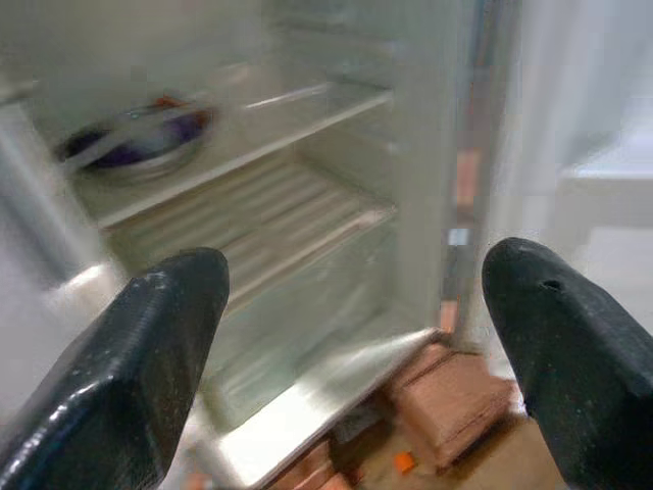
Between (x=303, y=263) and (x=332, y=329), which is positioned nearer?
(x=303, y=263)

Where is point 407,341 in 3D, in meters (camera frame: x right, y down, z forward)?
(0.135, 0.169, 0.731)

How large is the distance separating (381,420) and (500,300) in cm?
85.8

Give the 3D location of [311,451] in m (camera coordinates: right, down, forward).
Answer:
(-0.030, 0.327, 0.659)

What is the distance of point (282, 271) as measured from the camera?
0.539 meters

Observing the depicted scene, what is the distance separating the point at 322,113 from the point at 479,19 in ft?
0.596

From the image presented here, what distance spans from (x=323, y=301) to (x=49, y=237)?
435mm

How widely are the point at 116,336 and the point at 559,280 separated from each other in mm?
75

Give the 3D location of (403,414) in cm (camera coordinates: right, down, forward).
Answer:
(13.4, 31.3, 76.7)

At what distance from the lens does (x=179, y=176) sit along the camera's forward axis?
41.0 centimetres

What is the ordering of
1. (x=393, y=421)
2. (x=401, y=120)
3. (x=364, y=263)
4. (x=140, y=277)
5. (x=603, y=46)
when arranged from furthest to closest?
(x=393, y=421) > (x=364, y=263) > (x=401, y=120) > (x=603, y=46) > (x=140, y=277)

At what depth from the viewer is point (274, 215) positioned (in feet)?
2.014

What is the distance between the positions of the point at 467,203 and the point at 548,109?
0.190m

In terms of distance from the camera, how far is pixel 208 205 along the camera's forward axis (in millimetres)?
642

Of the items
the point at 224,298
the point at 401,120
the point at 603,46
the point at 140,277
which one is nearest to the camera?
the point at 140,277

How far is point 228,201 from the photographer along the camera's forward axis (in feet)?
2.132

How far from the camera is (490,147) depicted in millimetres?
475

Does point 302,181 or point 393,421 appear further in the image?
point 393,421

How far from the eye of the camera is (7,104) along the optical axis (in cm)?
18.5

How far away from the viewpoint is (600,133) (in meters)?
0.424

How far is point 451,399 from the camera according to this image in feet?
2.327

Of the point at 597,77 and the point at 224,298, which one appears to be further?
the point at 597,77

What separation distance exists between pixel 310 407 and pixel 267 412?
6.7 centimetres
